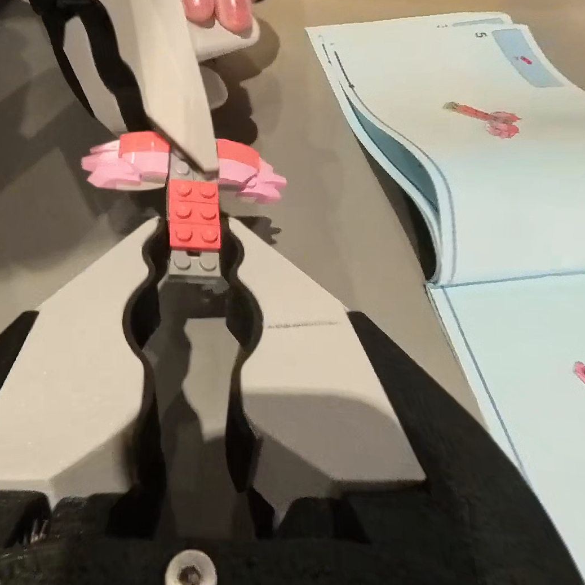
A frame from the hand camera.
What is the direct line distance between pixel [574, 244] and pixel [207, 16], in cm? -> 16.3
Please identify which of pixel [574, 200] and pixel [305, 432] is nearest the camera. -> pixel [305, 432]
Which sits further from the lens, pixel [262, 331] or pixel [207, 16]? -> pixel [207, 16]
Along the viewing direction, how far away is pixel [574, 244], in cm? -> 20.2
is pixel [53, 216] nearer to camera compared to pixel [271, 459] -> Nope
